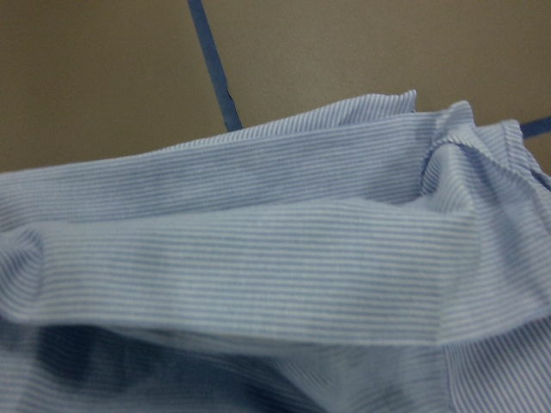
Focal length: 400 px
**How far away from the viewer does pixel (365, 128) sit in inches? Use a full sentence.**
Along the camera's viewing axis, pixel (365, 128) is 8.8 in out.

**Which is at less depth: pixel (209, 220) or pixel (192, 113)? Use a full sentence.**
Out of pixel (209, 220) and pixel (192, 113), closest to the camera is pixel (209, 220).

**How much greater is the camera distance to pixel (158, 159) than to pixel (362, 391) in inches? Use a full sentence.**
The front-to-back separation from pixel (362, 391) back to pixel (158, 159) is 2.1 in.

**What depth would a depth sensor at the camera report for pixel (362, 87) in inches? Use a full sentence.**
In camera coordinates, pixel (362, 87) has a depth of 10.0 in.

